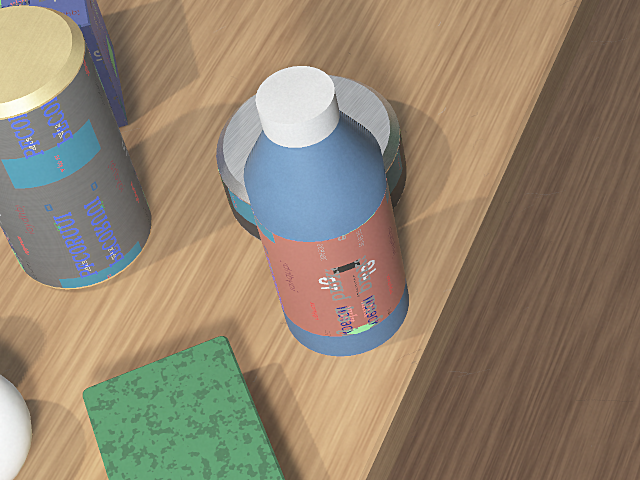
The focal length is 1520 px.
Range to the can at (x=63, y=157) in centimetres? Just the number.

63.2

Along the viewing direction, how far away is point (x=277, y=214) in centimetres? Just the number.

58.4

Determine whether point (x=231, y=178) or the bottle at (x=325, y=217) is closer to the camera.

bottle at (x=325, y=217)

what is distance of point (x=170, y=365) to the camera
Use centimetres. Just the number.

62.5

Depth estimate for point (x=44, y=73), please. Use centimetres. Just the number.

61.3

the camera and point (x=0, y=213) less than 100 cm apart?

Yes.

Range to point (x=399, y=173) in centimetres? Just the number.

68.8

